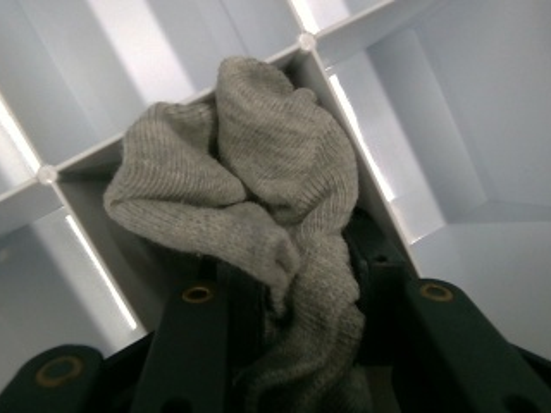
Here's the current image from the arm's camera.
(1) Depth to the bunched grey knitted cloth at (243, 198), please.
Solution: 7 cm
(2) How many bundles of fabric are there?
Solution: One bundle
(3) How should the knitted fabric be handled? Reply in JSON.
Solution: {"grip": "gentle pinch on a fold", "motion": "lift slowly straight up", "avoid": "snagging the knit on the dividers"}
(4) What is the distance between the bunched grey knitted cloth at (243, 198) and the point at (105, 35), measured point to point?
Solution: 9 cm
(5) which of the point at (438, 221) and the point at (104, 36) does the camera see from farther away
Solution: The point at (438, 221)
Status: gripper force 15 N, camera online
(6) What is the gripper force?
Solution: The gripper force is 15 N.
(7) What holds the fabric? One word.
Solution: Tray
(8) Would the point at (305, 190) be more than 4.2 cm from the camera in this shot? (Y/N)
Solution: Y
